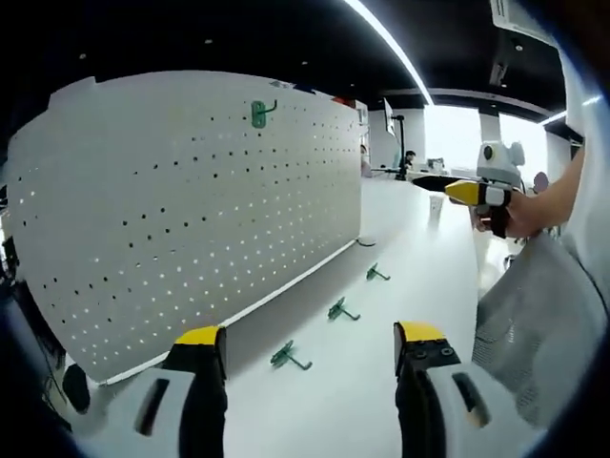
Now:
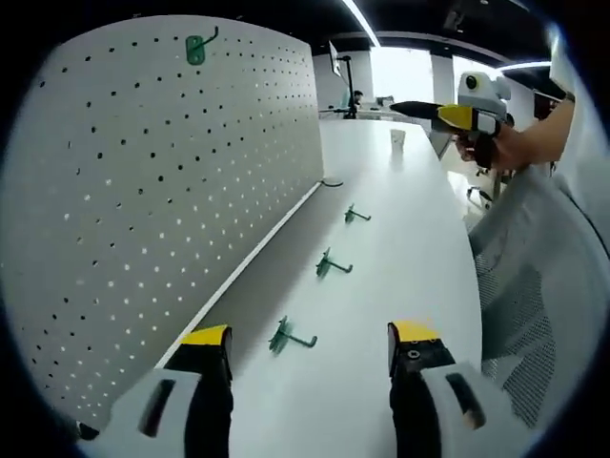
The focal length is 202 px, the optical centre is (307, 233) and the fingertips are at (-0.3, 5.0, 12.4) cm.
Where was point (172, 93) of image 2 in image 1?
[237, 149]
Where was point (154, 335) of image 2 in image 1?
[167, 333]
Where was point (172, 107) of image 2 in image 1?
[236, 160]
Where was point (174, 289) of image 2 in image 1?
[195, 305]
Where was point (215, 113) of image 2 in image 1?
[270, 170]
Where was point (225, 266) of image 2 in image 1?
[244, 299]
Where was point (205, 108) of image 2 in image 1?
[262, 166]
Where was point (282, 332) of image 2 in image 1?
[285, 352]
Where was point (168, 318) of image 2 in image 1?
[183, 324]
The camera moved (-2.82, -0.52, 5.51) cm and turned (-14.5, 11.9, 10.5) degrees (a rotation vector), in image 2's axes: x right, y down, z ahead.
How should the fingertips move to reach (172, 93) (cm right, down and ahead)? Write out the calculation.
Same point in image 1: (237, 149)
Lens distortion: too large to triangulate
Depth by eye ≈ 13.2 cm
Right of the camera ≈ -13.7 cm
Down from the camera ≈ -14.2 cm
From the fingertips = (right, down, depth) − fingertips = (-13.7, -14.2, 13.2) − (-0.3, 5.0, 12.4) = (-13.4, -19.2, 0.8) cm
Would the fingertips close on that exact spot? no
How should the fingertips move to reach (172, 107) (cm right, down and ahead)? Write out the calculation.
Same point in image 1: (236, 160)
Lens distortion: too large to triangulate
Depth by eye ≈ 13.9 cm
Right of the camera ≈ -13.7 cm
Down from the camera ≈ -12.7 cm
From the fingertips = (right, down, depth) − fingertips = (-13.7, -12.7, 13.9) − (-0.3, 5.0, 12.4) = (-13.4, -17.7, 1.5) cm
Would the fingertips close on that exact spot? no
